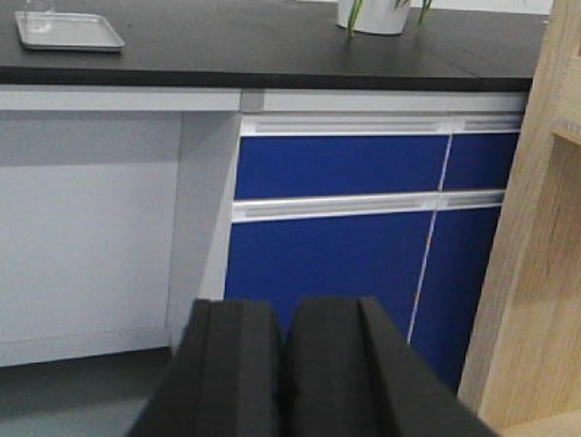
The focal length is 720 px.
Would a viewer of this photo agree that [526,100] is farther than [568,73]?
Yes

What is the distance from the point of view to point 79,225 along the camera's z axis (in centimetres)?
146.4

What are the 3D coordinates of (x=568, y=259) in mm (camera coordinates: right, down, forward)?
(526, 76, 1394)

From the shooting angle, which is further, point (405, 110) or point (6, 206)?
point (6, 206)

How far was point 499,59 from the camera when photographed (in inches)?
54.55

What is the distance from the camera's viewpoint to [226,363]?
94mm

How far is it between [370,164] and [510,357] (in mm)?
494

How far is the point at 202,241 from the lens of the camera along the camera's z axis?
52.04 inches

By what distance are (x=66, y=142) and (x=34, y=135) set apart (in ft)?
0.197

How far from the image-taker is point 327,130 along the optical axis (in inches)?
45.87

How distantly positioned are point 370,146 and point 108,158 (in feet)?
1.766

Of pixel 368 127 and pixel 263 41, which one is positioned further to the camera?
pixel 263 41

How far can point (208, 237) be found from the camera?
1279mm

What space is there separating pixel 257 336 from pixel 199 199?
123.3 centimetres

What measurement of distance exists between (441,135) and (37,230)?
0.804m

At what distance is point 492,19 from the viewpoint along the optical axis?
6.161 feet

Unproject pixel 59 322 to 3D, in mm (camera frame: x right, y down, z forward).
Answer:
(-490, 218, 1549)

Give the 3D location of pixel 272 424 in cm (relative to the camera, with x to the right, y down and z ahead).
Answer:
(-0.2, 2.3, 8.4)

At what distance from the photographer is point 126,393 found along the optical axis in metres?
1.563

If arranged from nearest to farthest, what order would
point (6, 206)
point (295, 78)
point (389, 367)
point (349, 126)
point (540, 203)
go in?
point (389, 367) < point (295, 78) < point (349, 126) < point (540, 203) < point (6, 206)

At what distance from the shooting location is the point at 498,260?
4.373ft

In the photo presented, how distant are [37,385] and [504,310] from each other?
963 millimetres

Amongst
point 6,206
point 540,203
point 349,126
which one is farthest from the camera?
point 6,206
